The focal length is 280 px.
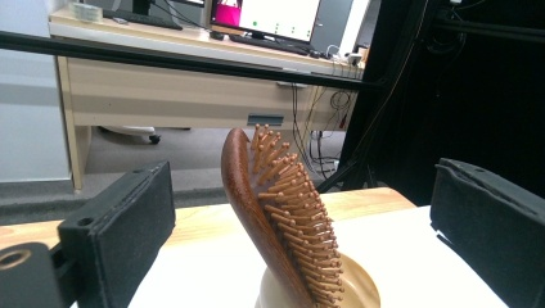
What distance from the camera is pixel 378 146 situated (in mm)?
1437

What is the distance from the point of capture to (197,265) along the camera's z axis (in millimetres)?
322

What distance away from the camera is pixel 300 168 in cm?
15.6

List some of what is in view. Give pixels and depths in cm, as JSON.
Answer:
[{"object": "holder", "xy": [360, 289], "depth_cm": 22.7}, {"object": "hairbrush", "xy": [276, 212], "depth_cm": 13.3}]

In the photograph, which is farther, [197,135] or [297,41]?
[197,135]

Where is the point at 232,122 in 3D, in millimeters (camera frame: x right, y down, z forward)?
(-216, -166, 1467)

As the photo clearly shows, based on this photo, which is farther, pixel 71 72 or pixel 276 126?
pixel 276 126

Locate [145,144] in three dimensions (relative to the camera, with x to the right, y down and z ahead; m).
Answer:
(-0.803, -0.061, 1.755)

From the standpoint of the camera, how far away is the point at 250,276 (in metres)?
0.324

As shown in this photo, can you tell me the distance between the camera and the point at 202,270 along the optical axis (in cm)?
31.7

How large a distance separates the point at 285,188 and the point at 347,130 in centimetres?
136.9

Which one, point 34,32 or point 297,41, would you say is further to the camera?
point 297,41

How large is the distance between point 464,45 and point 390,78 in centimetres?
32.9

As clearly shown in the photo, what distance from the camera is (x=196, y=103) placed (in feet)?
4.378

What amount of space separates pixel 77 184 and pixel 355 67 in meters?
1.527

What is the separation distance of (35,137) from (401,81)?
158.6cm

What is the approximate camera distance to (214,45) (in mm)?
1218

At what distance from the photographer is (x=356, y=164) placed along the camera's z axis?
1474 millimetres
